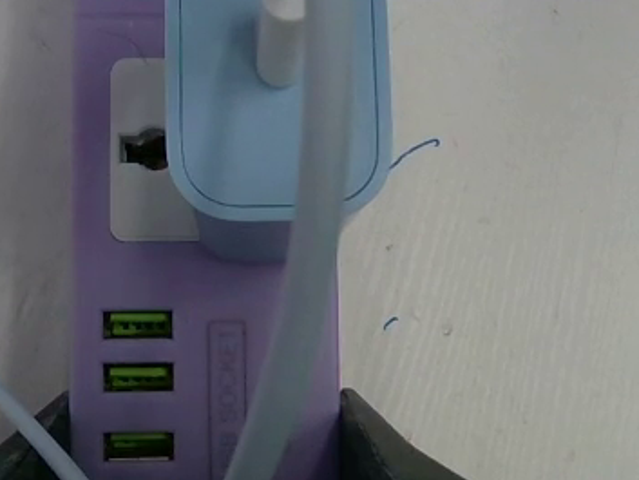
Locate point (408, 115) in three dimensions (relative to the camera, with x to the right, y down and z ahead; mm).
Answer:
(23, -33, 195)

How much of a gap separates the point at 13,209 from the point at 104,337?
0.144ft

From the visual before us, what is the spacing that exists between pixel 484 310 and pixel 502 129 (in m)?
0.05

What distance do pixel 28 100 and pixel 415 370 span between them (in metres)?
0.12

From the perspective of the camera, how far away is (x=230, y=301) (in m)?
0.12

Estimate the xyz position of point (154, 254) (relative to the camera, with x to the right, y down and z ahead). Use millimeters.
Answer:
(-29, 3, 124)

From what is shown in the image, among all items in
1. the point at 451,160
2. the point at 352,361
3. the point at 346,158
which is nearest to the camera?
the point at 346,158

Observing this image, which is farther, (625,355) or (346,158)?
(625,355)

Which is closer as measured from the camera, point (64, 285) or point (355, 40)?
point (355, 40)

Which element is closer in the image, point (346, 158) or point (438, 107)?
point (346, 158)

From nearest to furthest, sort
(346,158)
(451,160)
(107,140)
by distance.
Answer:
(346,158) < (107,140) < (451,160)

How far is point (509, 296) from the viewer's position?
8.01 inches

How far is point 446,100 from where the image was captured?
20.2cm

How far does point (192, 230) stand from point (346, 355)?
6.8cm

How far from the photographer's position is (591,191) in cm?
22.2

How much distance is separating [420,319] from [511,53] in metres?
0.08

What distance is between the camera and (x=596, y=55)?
0.23 m

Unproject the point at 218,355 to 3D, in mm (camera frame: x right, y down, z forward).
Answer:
(-18, 21, 123)

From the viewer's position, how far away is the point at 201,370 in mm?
123

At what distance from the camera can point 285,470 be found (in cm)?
12.4

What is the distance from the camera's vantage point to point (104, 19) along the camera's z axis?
127 millimetres

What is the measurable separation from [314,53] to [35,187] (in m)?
0.09

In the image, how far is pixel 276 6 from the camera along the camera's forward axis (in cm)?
8.3
